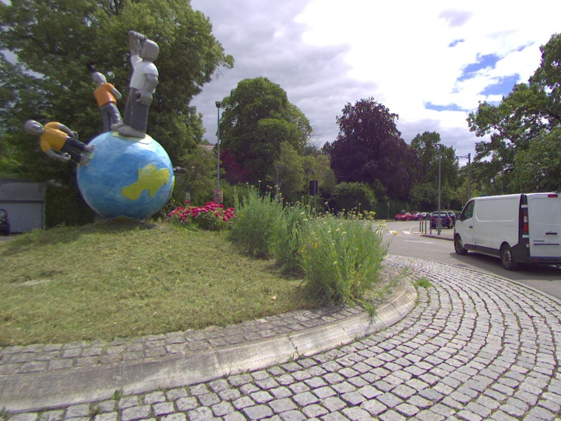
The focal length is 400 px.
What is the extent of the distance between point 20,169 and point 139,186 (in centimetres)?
2749

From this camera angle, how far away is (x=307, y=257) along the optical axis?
535cm

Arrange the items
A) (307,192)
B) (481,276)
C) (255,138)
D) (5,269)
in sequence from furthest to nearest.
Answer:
1. (307,192)
2. (255,138)
3. (481,276)
4. (5,269)

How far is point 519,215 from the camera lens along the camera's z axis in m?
9.16

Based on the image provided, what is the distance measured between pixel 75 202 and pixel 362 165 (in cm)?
4847

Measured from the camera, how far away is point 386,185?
69.8 metres

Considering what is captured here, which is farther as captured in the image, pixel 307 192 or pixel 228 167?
pixel 307 192

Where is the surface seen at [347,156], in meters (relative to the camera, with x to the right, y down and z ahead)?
(11.83, -9.14, 69.12)

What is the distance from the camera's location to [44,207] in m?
29.2

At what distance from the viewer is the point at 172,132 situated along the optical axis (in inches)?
1147

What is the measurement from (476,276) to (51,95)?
2683cm

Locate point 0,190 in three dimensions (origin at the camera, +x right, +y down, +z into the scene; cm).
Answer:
(-1798, -128, 2736)

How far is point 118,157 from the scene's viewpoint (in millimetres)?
7744

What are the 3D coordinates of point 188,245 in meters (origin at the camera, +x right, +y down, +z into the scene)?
(-1.58, 0.58, 7.13)

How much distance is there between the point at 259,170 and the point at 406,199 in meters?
37.6

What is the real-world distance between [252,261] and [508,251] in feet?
22.1

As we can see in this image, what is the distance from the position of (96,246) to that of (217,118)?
134ft

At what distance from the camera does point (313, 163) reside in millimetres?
43462

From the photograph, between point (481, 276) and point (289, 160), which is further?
point (289, 160)

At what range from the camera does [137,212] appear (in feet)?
27.7

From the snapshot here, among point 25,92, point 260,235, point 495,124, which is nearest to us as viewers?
point 260,235

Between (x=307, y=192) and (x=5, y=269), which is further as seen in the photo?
(x=307, y=192)

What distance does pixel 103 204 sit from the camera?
8.04 meters
